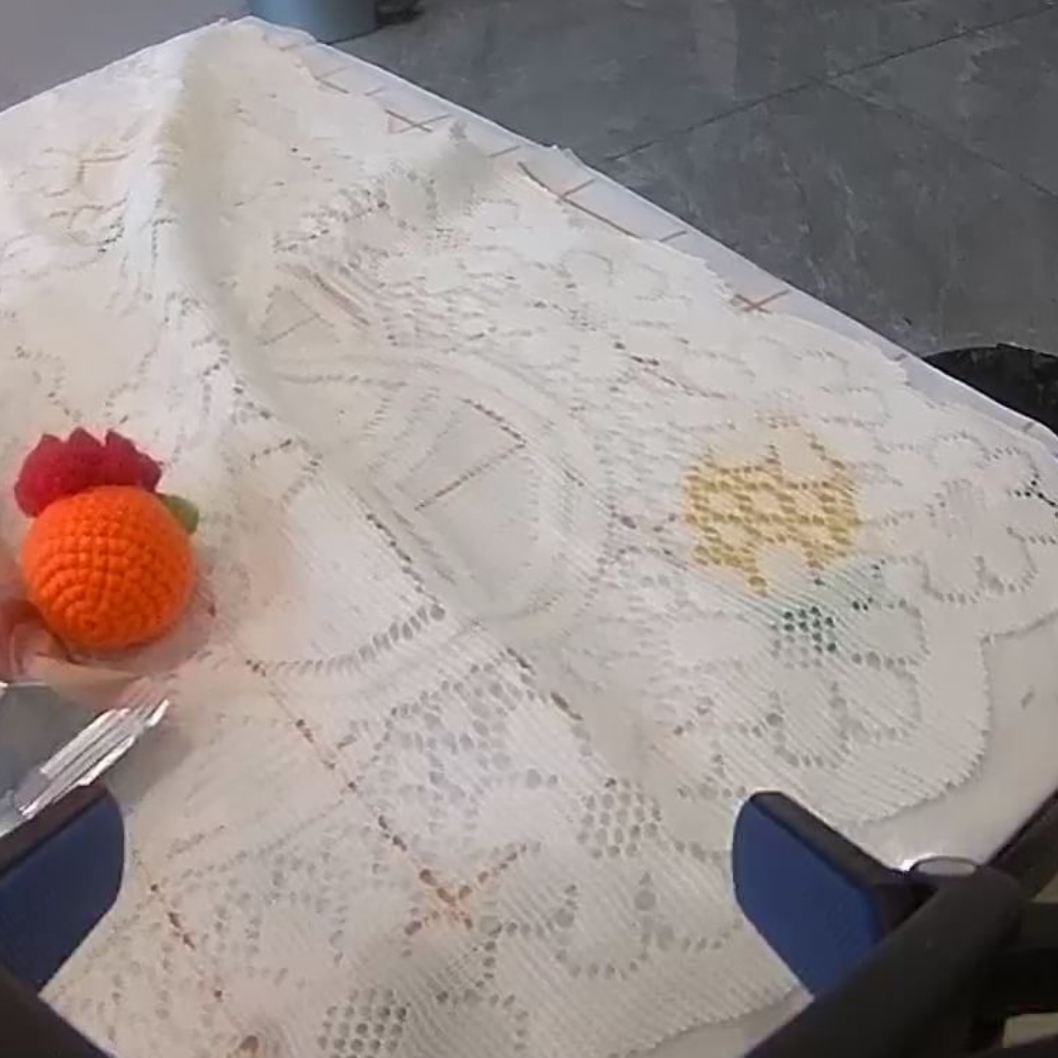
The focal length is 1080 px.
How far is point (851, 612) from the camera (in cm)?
23.5
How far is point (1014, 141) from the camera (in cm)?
114.8
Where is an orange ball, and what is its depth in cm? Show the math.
Pixel: (103, 556)
Edges: (83, 491), (135, 647)
Apparent size = √((135 - 83)² + (647 - 491)²) = 164 px
True size ≈ 3.8 cm
Depth = focal length × true size / apparent size = 1080 × 3.8 / 164 = 25.0 cm
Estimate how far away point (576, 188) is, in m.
0.37
